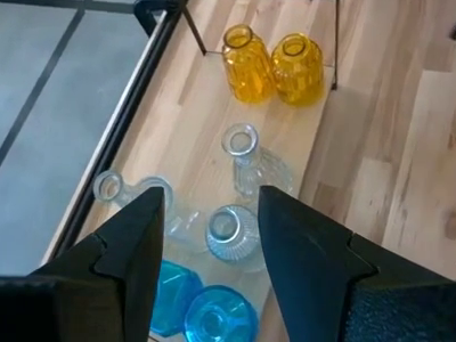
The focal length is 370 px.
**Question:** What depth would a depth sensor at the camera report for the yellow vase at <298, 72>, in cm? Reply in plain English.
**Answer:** That's 43.1cm.

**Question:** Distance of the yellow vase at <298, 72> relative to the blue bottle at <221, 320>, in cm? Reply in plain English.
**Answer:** The distance is about 28.0cm.

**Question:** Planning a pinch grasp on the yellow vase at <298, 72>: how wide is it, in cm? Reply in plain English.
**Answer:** It measures about 5.9cm.

